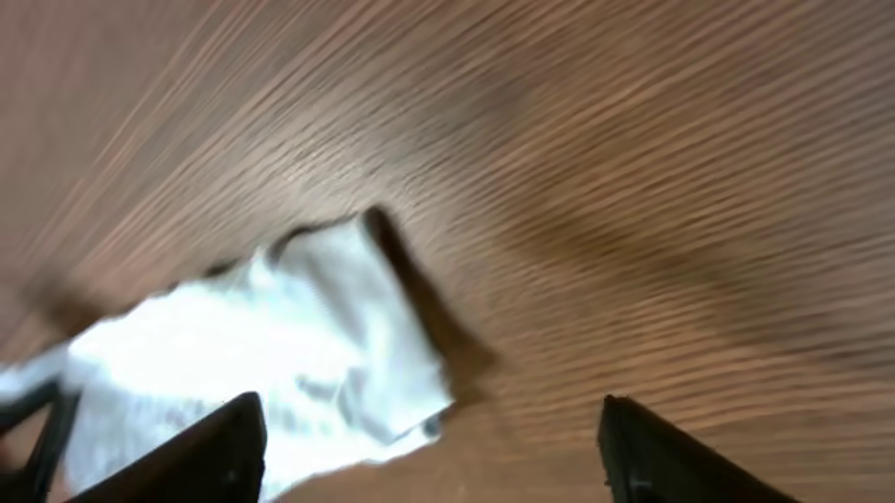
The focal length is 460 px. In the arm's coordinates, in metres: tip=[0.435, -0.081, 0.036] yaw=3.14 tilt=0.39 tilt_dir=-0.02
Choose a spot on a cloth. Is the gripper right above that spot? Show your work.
Cloth: pixel (294, 329)
Spot straight below the gripper: (503, 309)
Offset right in the picture: about -0.078 m
Offset up in the picture: about -0.025 m
Picture right, in the arm's axes = (cos(yaw), sin(yaw)) = (cos(3.14), sin(3.14)) = (-1.000, 0.002)
Picture up, in the arm's axes = (-sin(yaw), cos(yaw)) = (-0.002, -1.000)
Move = offset right * picture right + offset up * picture up = -0.078 * (-1.000, 0.002) + (-0.025) * (-0.002, -1.000) = (0.078, 0.025) m
Goal = tip + move = (0.435, -0.081) + (0.078, 0.025) = (0.513, -0.056) m
Distance to move = sqrt(0.078^2 + 0.025^2) = 0.082 m
Lined up (within 0.02 m)? 0.082 >= 0.02, so no
